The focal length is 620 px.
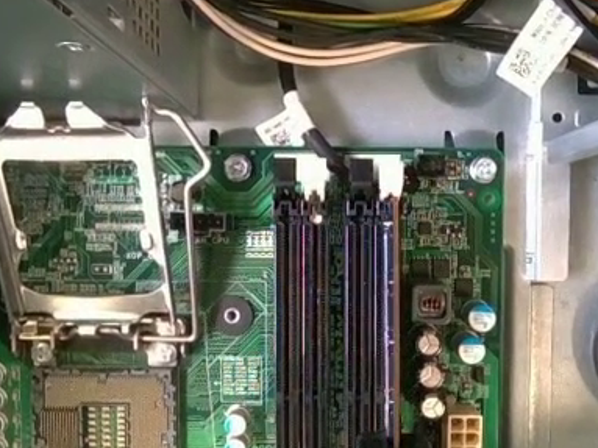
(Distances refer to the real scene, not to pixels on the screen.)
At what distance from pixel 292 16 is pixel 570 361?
13.7 cm

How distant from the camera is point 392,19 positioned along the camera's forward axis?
18.2 centimetres

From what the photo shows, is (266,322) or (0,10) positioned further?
(266,322)

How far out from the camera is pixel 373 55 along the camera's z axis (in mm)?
187

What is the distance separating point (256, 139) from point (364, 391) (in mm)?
82

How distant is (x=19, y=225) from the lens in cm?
18.0

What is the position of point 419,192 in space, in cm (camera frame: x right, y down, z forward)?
(3.5, -0.9, 18.0)

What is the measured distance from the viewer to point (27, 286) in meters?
0.183

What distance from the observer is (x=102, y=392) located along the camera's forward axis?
18.3cm

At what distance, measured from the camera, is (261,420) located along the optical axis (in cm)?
18.2

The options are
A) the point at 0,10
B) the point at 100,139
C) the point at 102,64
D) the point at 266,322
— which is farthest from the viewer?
the point at 266,322

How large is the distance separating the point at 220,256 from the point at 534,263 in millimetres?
95

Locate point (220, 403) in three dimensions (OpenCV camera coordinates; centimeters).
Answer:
(-2.3, 5.3, 18.3)

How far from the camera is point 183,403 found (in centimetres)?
18.3

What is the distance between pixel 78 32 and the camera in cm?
11.0

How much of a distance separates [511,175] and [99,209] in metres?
0.124

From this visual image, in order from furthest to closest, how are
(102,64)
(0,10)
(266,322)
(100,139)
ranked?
(266,322), (100,139), (102,64), (0,10)

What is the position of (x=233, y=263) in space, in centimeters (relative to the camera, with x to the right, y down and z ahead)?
(-1.9, 1.2, 18.3)

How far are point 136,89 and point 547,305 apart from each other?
0.137m

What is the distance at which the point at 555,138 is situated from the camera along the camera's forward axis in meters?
0.175

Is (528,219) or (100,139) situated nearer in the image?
(100,139)

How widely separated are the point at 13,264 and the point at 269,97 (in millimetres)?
87

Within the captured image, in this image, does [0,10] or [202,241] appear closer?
[0,10]
